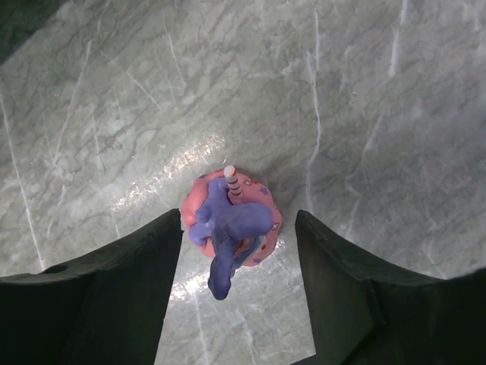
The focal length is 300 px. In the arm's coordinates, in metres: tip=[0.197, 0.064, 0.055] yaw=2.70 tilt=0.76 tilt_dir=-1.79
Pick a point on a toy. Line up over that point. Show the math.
Toy: at (231, 217)
Where the gripper would land: (238, 218)
Offset right in the image ≈ 0.002 m
Offset up in the image ≈ 0.007 m
Image right, in the arm's axes = (cos(yaw), sin(yaw)) = (cos(2.70), sin(2.70)) = (-0.904, 0.427)
Image up, in the arm's axes = (-sin(yaw), cos(yaw)) = (-0.427, -0.904)
Move = offset right * image right + offset up * image up = 0.002 * (-0.904, 0.427) + 0.007 * (-0.427, -0.904) = (-0.005, -0.005) m
Target = tip + move = (0.197, 0.064) + (-0.005, -0.005) = (0.192, 0.059) m
Distance to move = sqrt((-0.005)^2 + (-0.005)^2) = 0.007 m
Already lined up (within 0.02 m)? 0.007 < 0.02, so yes
